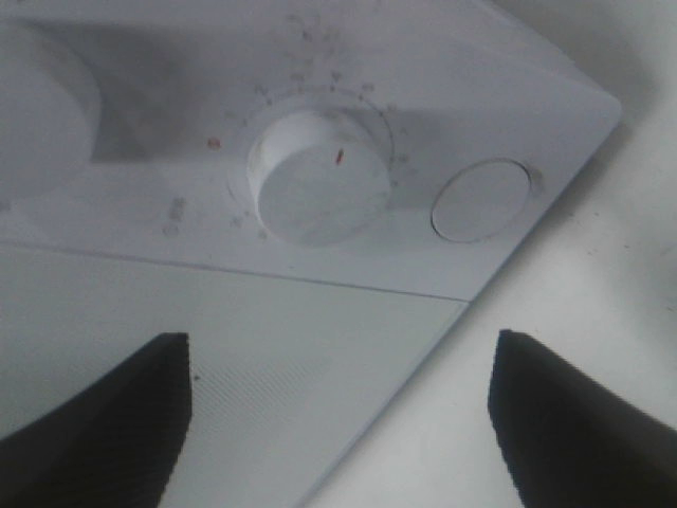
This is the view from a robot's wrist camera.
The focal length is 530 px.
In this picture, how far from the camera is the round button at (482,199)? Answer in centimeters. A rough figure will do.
Maybe 18 cm.
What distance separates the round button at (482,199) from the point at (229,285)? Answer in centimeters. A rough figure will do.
Roughly 9 cm.
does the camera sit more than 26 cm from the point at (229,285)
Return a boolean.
false
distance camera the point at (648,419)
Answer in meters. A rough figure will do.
I'd estimate 0.08 m.
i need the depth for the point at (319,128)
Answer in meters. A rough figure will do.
Its depth is about 0.13 m.
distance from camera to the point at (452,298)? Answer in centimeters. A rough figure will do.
The point at (452,298) sits about 21 cm away.
